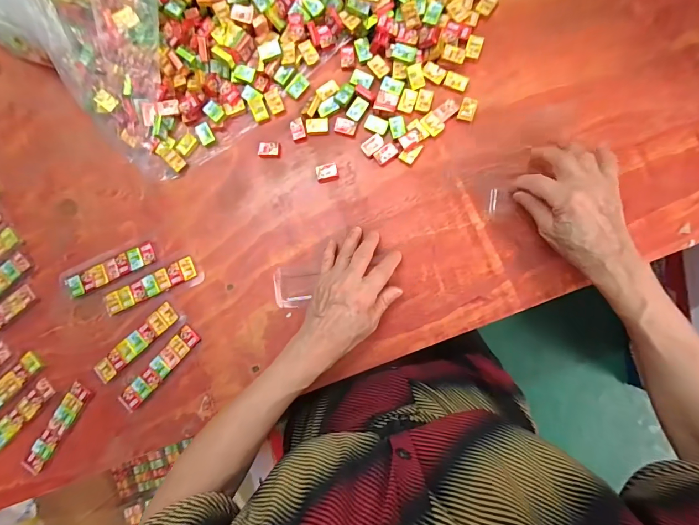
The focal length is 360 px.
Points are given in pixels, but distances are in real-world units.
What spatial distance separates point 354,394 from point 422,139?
0.305 m

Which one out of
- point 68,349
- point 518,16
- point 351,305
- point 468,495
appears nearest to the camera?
point 468,495

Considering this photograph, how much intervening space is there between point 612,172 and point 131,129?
0.528 metres

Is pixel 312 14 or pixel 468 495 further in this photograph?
pixel 312 14

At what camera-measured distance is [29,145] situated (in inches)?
18.50

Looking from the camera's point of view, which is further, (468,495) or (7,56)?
(7,56)

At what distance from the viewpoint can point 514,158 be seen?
15.42 inches

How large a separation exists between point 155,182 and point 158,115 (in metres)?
0.080

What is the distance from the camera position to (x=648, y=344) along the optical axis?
31.6cm

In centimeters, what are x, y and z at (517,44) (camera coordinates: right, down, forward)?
(19.0, -24.7, 40.5)

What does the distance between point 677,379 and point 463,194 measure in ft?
0.830

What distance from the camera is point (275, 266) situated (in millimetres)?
423

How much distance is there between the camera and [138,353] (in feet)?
1.428

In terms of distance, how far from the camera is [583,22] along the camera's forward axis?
0.402 m

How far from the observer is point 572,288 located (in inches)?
15.12

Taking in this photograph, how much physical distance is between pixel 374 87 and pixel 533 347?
3.008ft

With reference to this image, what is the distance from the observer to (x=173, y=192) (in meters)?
0.447

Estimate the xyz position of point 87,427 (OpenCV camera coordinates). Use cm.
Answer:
(-32.4, 20.4, 44.1)

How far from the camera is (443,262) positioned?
403mm

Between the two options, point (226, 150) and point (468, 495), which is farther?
point (226, 150)

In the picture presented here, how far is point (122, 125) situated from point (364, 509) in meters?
0.480

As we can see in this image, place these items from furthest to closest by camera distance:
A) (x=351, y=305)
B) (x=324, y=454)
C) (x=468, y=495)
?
(x=351, y=305), (x=324, y=454), (x=468, y=495)

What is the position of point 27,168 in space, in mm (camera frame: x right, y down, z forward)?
(-418, -123, 465)
